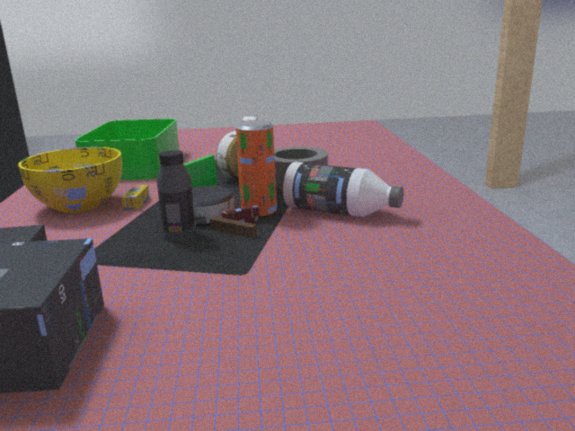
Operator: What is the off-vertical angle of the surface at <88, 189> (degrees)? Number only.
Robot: 18
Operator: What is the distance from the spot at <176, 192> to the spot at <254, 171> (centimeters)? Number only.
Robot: 12.1
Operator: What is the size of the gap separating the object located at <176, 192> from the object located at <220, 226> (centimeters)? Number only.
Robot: 2.1
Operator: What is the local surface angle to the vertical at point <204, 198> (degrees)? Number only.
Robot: 88
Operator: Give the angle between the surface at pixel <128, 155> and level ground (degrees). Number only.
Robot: 90
